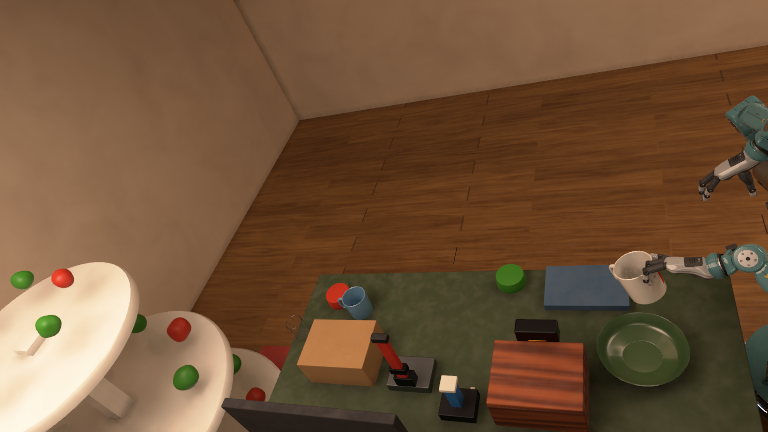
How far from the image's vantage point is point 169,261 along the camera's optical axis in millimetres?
3752

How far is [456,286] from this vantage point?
216.7 centimetres

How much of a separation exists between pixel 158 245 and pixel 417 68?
250.6cm

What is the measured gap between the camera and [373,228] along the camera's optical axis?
3851 millimetres

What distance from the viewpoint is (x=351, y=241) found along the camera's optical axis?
3.834 meters

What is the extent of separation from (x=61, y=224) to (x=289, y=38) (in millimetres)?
2504

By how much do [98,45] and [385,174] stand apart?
6.946 feet

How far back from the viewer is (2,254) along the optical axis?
2.760m

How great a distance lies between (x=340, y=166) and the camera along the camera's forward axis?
455.0 cm

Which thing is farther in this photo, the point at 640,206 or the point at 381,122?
the point at 381,122

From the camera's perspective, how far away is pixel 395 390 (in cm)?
192.3

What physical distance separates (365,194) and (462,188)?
2.531 feet

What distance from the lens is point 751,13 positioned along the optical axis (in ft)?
12.041

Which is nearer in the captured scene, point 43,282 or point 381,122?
point 43,282

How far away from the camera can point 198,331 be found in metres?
2.348

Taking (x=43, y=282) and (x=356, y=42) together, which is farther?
(x=356, y=42)

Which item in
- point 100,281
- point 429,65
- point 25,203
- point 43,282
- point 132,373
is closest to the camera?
point 100,281

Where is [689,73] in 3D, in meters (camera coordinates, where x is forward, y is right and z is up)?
(3.863, 2.172, 1.013)

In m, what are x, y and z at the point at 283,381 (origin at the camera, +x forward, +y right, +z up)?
(2.128, -0.394, -0.648)

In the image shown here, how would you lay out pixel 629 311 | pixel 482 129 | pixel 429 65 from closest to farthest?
pixel 629 311 < pixel 482 129 < pixel 429 65

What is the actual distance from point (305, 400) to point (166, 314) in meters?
0.883

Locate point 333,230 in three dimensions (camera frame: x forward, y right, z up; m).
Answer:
(3.988, -0.371, -0.106)

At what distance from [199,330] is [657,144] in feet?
9.675
